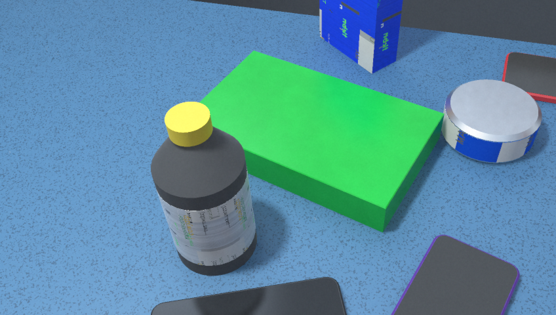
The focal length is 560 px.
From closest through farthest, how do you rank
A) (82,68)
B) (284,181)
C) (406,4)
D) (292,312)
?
1. (292,312)
2. (284,181)
3. (82,68)
4. (406,4)

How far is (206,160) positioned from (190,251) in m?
0.09

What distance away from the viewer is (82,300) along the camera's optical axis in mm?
440

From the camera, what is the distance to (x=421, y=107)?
0.52 meters

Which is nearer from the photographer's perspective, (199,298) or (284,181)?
(199,298)

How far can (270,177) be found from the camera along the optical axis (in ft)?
1.65

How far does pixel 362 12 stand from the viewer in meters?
0.57

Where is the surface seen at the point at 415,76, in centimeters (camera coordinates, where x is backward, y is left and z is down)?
(-60.4, -14.8, -8.7)

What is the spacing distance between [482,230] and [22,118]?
471 mm

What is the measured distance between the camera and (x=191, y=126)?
1.188ft

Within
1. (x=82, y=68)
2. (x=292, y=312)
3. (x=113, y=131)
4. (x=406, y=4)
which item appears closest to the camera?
(x=292, y=312)

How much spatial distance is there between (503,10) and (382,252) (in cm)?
62.9

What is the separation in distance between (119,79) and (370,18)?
0.29 m

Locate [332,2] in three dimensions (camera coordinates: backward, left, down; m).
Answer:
(-0.610, -0.059, -0.169)

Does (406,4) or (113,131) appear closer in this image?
(113,131)

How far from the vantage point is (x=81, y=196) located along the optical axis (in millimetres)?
514

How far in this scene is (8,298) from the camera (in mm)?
445

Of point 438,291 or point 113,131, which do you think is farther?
point 113,131

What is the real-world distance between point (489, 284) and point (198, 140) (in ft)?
0.79

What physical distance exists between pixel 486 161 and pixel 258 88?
0.740 feet

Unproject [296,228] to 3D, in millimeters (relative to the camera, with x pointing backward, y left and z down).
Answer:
(-475, -15, 60)

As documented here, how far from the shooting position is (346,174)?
1.539 feet

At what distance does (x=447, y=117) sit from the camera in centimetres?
51.6
